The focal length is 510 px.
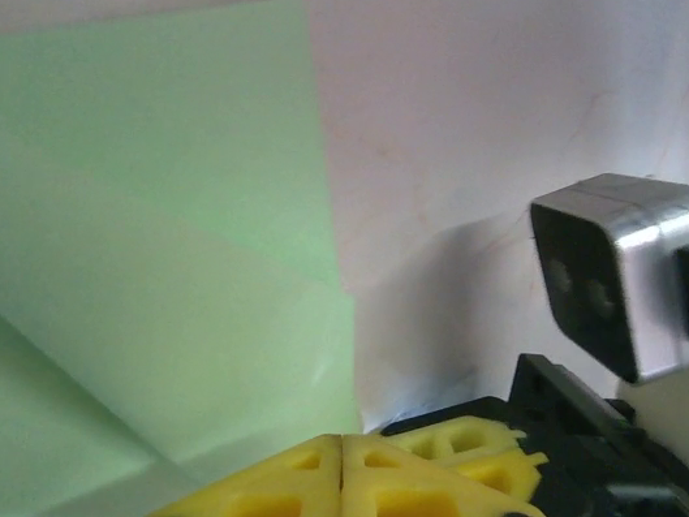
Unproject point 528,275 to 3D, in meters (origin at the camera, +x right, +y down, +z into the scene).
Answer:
(0.072, 0.007, 0.201)

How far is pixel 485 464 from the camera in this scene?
0.412 ft

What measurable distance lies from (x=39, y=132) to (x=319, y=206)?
0.191 ft

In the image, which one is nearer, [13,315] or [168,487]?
[13,315]

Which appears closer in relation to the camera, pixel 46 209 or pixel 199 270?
pixel 46 209

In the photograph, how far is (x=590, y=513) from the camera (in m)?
0.110

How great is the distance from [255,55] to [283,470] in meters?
0.074

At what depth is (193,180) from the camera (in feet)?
0.310

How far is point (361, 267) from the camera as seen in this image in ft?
0.435

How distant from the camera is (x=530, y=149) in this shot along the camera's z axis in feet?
0.585

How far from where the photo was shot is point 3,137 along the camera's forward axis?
0.072 metres

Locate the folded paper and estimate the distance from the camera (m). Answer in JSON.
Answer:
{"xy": [138, 259], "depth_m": 0.091}

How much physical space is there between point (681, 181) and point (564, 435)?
243mm

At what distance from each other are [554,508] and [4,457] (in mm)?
108

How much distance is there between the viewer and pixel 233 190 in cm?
10.1

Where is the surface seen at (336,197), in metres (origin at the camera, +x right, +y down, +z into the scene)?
(-0.002, -0.014, 0.120)

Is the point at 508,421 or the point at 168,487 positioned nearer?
the point at 168,487

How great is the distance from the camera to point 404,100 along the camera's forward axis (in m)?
0.128
